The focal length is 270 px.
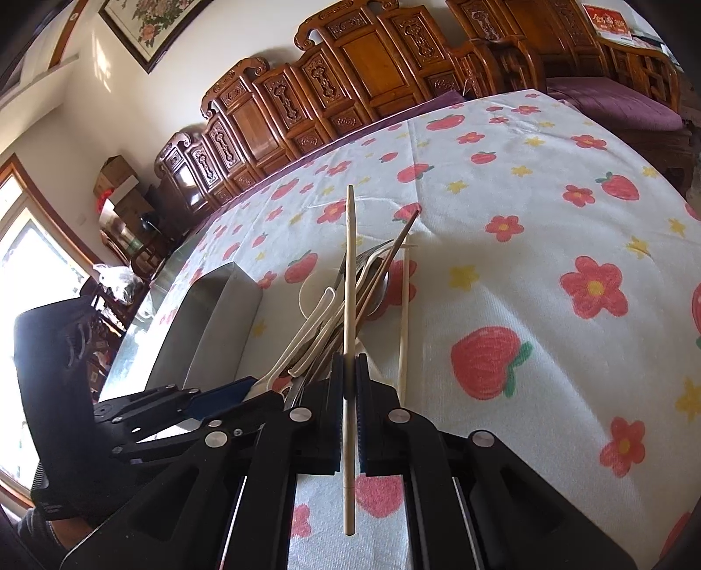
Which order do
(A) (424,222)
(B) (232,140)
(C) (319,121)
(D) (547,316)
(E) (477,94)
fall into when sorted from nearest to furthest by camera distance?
(D) (547,316) < (A) (424,222) < (E) (477,94) < (C) (319,121) < (B) (232,140)

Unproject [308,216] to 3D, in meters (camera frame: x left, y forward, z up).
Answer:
(0.064, 0.410, 0.124)

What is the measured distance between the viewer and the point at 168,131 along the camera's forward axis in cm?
126.9

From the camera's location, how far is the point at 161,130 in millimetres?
1261

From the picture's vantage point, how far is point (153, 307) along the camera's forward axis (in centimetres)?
66.7

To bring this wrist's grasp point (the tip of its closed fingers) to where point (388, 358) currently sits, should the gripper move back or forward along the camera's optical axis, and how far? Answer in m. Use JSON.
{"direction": "forward", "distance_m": 0.060}

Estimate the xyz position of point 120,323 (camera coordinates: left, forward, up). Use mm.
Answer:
(1424, 1225, -173)

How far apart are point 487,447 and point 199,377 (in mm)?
248

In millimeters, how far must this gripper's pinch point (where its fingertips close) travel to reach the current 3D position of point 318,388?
36

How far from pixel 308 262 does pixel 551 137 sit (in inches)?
14.83

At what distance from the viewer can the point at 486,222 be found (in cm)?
21.7

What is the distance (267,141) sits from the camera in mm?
1223

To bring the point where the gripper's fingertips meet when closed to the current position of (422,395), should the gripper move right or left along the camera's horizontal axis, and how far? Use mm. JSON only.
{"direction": "right", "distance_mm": 46}

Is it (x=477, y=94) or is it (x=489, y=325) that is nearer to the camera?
(x=489, y=325)

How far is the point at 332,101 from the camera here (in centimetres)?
101.6

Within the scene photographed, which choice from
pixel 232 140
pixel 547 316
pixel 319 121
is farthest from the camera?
pixel 232 140

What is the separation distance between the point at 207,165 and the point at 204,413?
174.2 cm

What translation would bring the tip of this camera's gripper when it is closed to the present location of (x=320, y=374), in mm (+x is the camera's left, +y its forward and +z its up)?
(22, 65, -22)

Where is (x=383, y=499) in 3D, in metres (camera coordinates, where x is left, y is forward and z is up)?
(-0.021, 0.127, -0.122)

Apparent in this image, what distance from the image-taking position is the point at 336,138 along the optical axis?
3.749ft

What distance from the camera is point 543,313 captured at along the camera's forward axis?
0.477 feet

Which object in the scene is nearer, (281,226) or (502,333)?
(502,333)

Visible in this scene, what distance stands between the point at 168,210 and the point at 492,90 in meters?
2.185

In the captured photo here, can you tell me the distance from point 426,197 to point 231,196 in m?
1.558

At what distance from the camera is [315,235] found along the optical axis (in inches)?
14.08

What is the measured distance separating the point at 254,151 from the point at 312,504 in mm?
1554
